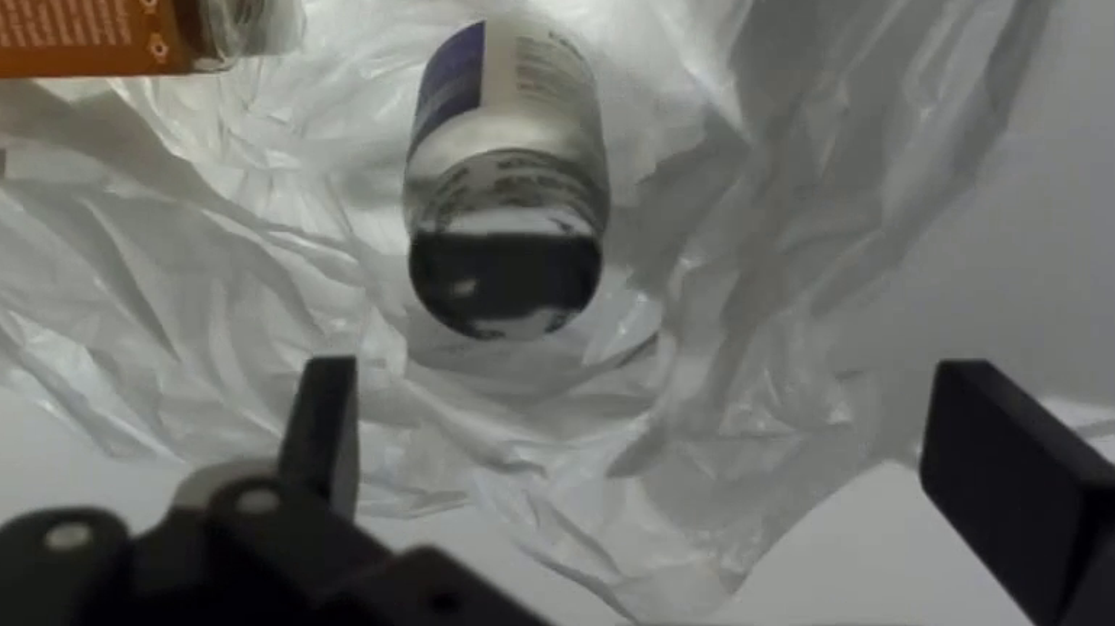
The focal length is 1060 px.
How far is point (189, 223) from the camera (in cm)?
28.2
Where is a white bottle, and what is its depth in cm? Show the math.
Position in the image: (508, 158)
Edges: (406, 178), (606, 178)
Apparent span = 606 - 406 = 200 px
True span: about 4.0 cm
Distance = focal length * true span / apparent span = 1060 * 4.0 / 200 = 21.2 cm
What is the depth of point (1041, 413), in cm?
13.6
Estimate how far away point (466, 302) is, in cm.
21.0
